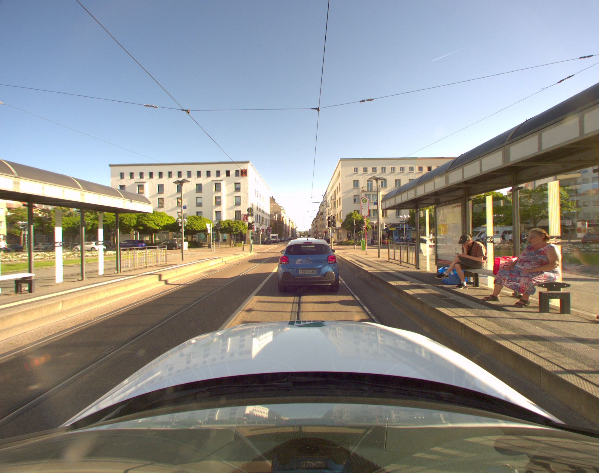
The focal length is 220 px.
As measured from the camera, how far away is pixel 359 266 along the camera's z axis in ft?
28.8

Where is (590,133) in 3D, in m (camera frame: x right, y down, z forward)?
(2.82, -0.99, 2.20)

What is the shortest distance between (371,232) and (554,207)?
45.4 m

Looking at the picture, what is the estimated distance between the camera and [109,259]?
1762 cm

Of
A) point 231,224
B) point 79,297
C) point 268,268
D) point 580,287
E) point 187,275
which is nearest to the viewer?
point 79,297

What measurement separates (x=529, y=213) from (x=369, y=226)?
165 ft

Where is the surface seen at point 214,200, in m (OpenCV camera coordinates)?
(-19.14, -7.39, 48.27)

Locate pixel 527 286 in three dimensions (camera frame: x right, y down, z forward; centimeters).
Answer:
(364, 82, 364)

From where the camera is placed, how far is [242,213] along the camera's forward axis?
4840 centimetres

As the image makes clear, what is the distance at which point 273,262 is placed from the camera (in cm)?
1326

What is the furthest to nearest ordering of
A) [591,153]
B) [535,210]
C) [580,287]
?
[535,210]
[580,287]
[591,153]

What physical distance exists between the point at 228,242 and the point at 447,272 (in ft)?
155

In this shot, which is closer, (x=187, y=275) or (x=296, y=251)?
(x=296, y=251)

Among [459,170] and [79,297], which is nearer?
[459,170]

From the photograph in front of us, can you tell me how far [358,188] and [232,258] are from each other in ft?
127

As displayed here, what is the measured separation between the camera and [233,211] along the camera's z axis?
48.5 meters

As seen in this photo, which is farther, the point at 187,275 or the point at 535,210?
the point at 535,210

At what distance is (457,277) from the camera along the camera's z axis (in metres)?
5.40

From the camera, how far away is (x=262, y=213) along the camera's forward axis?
6324 cm

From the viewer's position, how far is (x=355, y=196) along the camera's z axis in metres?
48.5

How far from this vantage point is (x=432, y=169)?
18.1 feet

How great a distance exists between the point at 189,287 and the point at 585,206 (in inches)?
3419

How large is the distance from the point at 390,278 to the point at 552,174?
3666 mm
